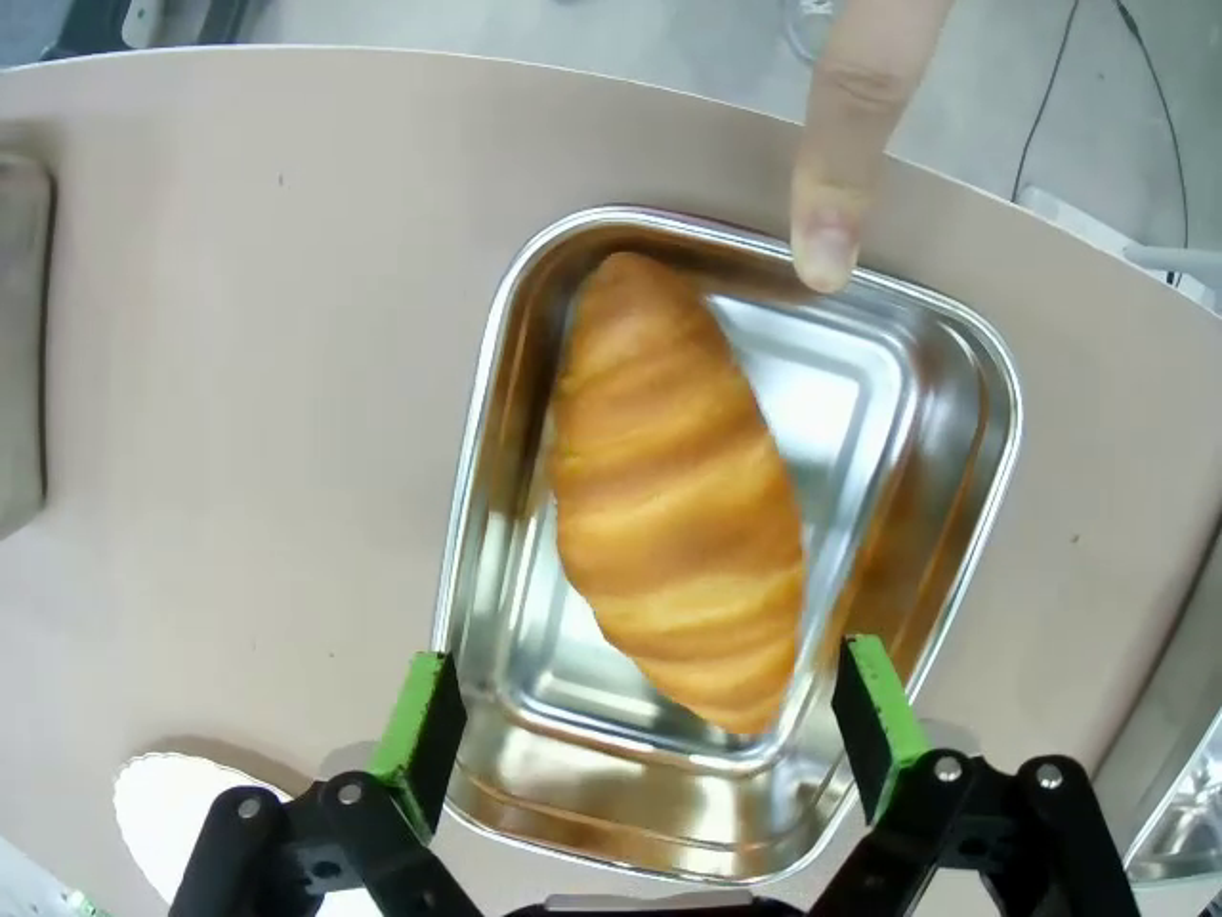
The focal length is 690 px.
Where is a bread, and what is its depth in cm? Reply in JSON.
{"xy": [671, 514], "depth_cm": 16.6}
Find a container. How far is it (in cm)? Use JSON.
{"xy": [946, 554], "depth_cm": 16.4}
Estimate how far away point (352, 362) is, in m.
0.21
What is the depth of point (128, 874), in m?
0.34
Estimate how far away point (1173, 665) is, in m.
0.20
